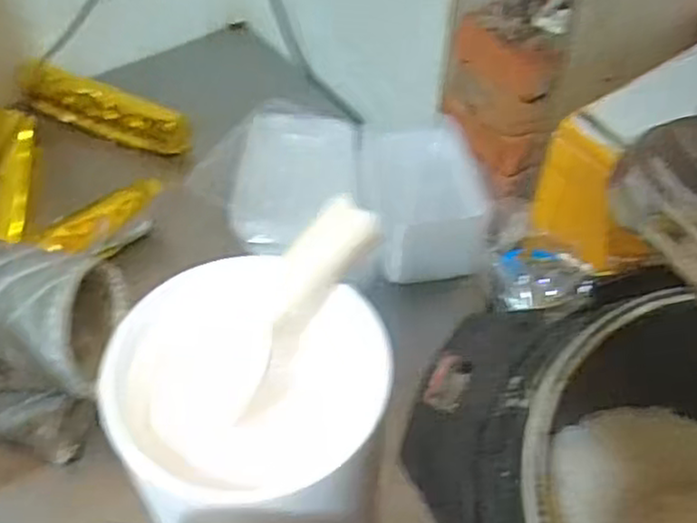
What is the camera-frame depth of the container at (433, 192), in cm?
79.2
